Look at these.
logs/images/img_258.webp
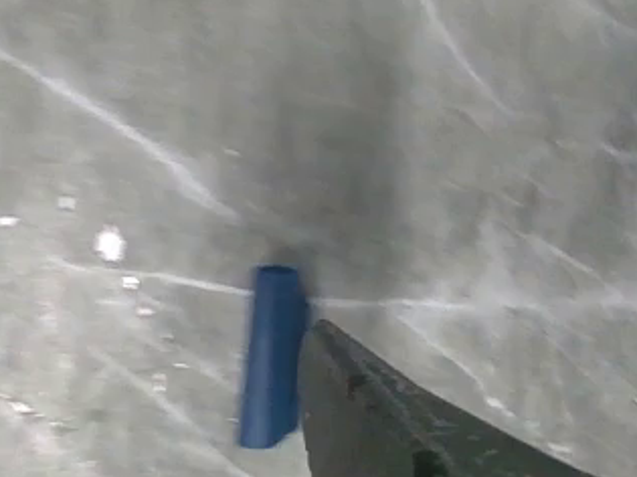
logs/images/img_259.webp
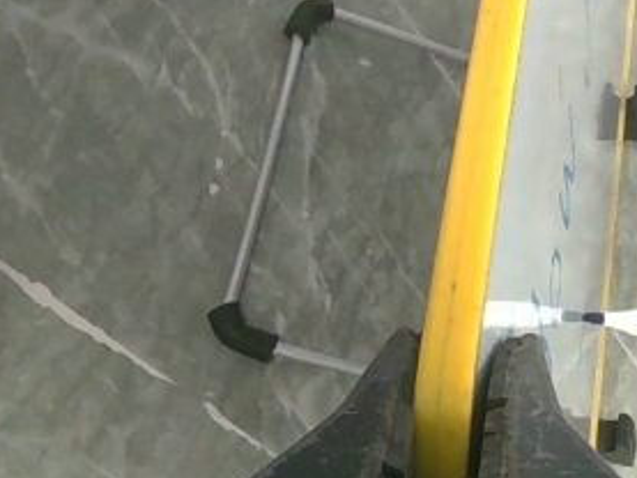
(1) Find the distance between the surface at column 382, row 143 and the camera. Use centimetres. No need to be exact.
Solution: 41
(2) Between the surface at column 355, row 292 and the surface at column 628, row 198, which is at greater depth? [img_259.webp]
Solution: surface at column 628, row 198
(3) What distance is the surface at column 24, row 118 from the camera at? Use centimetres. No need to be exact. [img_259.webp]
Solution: 36
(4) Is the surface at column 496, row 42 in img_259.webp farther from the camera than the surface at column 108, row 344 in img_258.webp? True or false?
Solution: false
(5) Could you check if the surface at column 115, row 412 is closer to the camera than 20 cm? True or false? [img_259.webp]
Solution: false
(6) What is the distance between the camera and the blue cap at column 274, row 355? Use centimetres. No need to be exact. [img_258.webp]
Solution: 21
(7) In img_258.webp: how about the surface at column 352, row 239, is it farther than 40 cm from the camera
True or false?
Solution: false
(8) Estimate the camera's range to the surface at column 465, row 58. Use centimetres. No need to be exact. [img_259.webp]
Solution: 44
